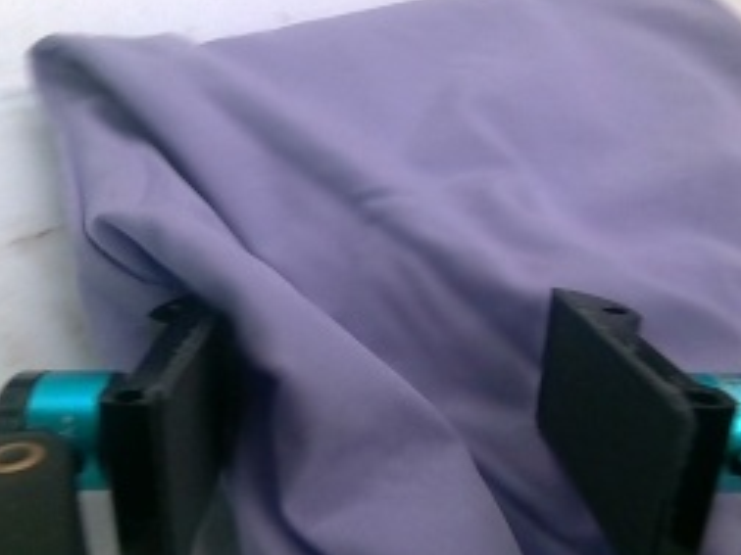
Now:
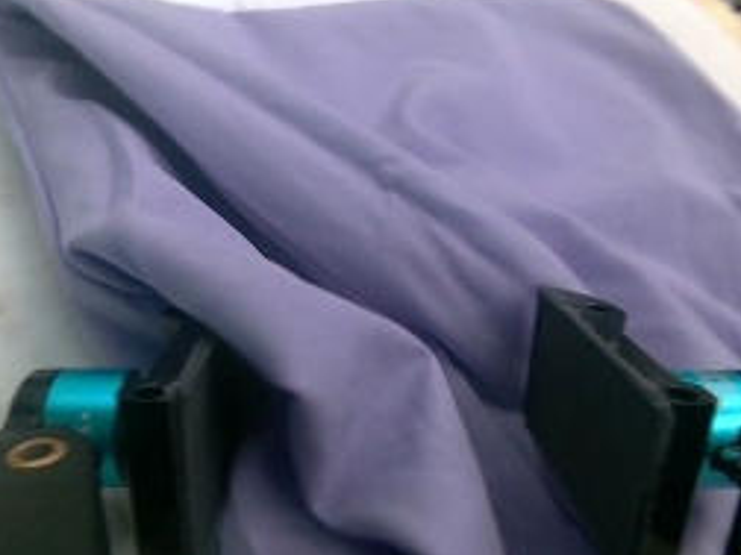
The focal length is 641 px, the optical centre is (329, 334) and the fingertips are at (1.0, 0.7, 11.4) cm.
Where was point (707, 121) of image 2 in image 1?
out of view
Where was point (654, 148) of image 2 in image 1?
[714, 124]
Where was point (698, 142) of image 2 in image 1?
out of view
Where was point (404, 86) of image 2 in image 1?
[446, 83]
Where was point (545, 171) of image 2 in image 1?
[591, 158]
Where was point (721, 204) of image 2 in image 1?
out of view
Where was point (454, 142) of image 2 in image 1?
[495, 138]
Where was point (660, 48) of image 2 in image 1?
[720, 16]
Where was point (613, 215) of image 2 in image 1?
[669, 198]
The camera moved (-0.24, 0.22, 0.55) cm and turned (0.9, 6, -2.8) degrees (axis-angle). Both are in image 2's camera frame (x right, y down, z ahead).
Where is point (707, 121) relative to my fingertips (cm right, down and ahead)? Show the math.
Match in image 1: out of view, so can't triangulate
Depth by eye ≈ 19.4 cm
Right of the camera ≈ 11.6 cm
Down from the camera ≈ -6.5 cm
Offset = (right, down, depth) - fingertips = (11.6, -6.5, 19.4) - (1.0, 0.7, 11.4) = (10.6, -7.2, 8.0) cm
Between the fingers? no
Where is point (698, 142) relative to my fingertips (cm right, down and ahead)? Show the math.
Match in image 1: out of view, so can't triangulate
Depth by eye ≈ 19.0 cm
Right of the camera = (x - centre x) * depth / focal length = (698 - 329) * 19.0 / 641 = 10.9 cm
Down from the camera = (y - centre y) * depth / focal length = (142 - 334) * 19.0 / 641 = -5.7 cm
Offset = (right, down, depth) - fingertips = (10.9, -5.7, 19.0) - (1.0, 0.7, 11.4) = (9.9, -6.4, 7.6) cm
Between the fingers? no
